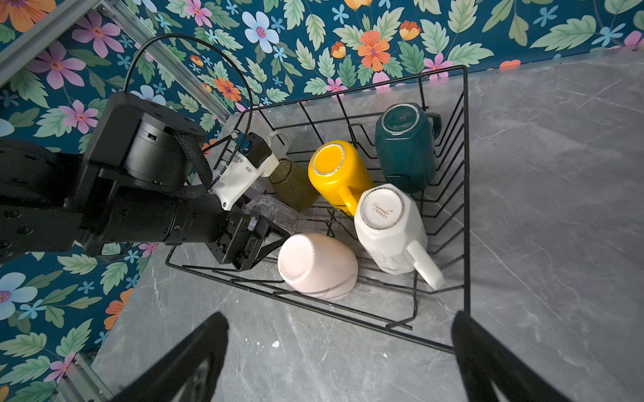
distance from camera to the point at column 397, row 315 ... 31.0 centimeters.
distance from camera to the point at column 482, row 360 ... 7.1 centimeters.
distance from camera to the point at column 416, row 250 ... 23.7 centimeters.
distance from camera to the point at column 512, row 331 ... 25.6 centimeters.
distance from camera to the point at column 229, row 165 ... 28.1 centimeters.
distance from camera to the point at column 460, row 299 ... 28.9 centimeters.
